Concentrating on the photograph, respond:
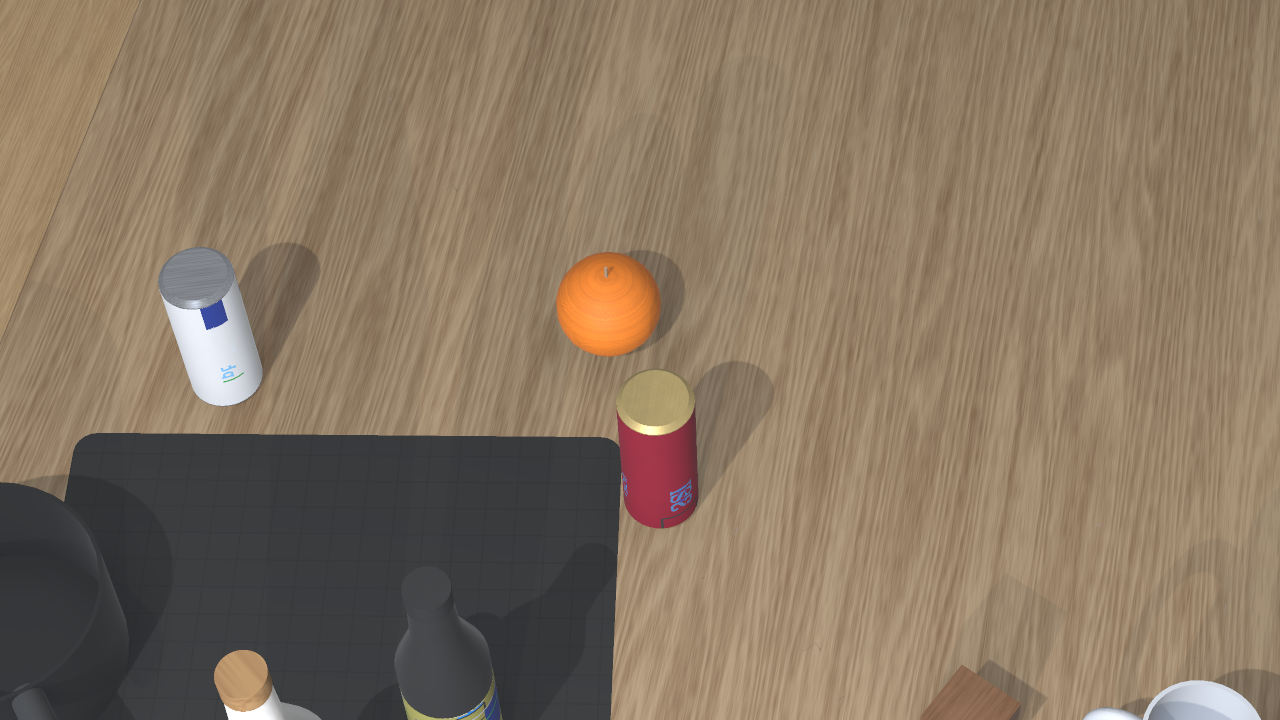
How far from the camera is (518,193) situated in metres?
1.976

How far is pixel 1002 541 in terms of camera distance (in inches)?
70.48

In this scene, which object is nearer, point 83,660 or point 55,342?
point 83,660

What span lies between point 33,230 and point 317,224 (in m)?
1.120

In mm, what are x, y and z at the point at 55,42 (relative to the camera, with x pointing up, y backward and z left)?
(391, -3145, 721)

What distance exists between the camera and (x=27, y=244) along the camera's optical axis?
9.759 ft

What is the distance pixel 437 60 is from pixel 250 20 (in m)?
0.162

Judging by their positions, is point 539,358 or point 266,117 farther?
point 266,117

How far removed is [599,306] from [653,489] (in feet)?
0.508

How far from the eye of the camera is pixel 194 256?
1787 mm

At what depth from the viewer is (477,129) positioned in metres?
2.012

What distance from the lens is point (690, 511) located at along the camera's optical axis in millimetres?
1800

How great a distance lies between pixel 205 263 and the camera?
1783mm

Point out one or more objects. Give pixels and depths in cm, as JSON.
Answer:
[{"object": "can", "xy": [211, 325], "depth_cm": 178.7}]

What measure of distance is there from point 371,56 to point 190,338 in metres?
0.360

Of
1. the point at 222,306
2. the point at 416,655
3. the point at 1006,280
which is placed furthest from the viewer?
the point at 1006,280

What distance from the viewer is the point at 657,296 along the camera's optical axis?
6.098 ft

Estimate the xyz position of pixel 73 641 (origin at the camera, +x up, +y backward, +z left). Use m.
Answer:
(-0.195, -1.769, 0.393)
